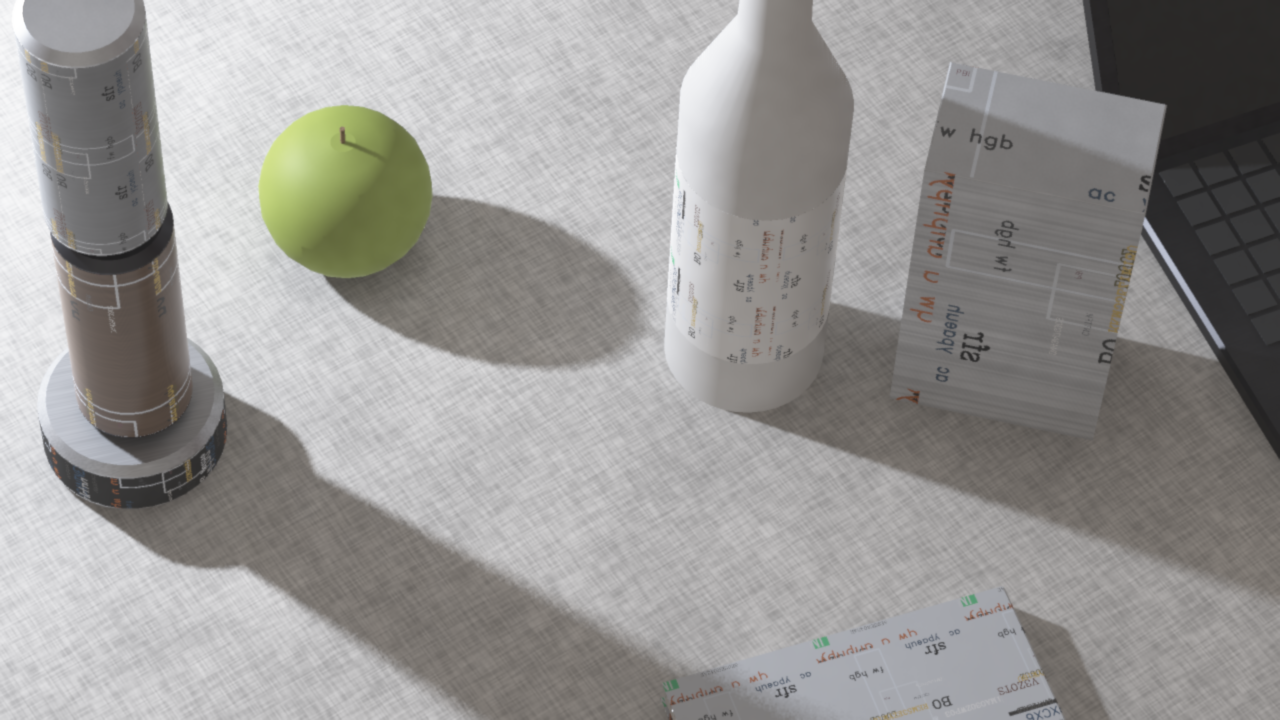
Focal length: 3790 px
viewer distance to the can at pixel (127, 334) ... 165 centimeters
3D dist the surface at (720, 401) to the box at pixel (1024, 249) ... 18 centimeters
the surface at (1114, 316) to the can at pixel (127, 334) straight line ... 44 centimeters
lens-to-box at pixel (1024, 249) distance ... 167 centimeters
